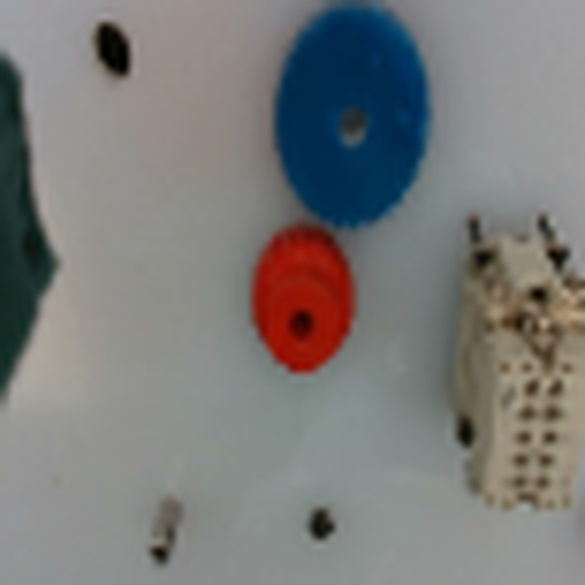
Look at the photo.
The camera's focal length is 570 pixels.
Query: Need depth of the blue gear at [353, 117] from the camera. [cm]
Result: 25.2 cm from the camera.
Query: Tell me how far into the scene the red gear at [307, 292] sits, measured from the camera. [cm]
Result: The depth is 26.3 cm.
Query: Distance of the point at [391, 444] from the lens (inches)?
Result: Depth: 12.0 in.
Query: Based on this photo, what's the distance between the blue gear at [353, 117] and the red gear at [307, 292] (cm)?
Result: Estimated: 8.3 cm.
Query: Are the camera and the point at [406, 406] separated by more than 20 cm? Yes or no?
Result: Yes
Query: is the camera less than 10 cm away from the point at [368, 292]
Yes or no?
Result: No
